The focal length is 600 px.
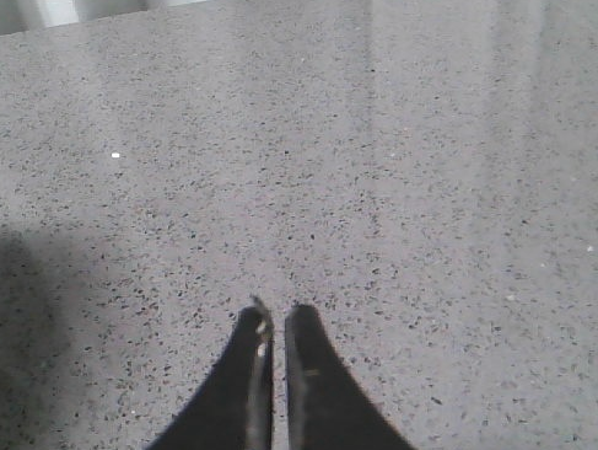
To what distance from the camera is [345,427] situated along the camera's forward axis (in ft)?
0.250

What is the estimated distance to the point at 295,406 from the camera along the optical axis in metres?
0.083

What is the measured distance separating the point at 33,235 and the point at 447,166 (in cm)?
23.9

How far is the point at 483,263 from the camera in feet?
0.952

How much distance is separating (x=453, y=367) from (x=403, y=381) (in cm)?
2.2

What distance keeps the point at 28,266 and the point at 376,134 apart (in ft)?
0.712

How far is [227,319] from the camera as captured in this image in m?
0.278

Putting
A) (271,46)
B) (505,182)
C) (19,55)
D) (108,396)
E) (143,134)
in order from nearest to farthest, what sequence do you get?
(108,396), (505,182), (143,134), (271,46), (19,55)

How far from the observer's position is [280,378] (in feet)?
0.327

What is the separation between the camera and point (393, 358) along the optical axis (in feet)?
0.837

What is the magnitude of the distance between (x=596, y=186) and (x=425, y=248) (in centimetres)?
10.1

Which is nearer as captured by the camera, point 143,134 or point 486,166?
point 486,166

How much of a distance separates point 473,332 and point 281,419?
0.576 feet

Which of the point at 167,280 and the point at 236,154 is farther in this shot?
the point at 236,154

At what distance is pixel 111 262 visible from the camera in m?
0.314

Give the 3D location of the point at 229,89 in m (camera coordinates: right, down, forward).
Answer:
(-0.053, -0.102, 0.444)

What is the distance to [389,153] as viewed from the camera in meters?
0.363

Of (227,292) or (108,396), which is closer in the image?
(108,396)

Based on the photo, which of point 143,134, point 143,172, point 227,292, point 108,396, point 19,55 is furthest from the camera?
point 19,55

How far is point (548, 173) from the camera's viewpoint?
0.334 meters

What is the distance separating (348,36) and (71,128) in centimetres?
23.2

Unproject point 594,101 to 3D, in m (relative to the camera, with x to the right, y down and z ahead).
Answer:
(0.184, -0.077, 0.382)

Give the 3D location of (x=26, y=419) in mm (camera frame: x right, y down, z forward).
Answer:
(-111, 79, 248)
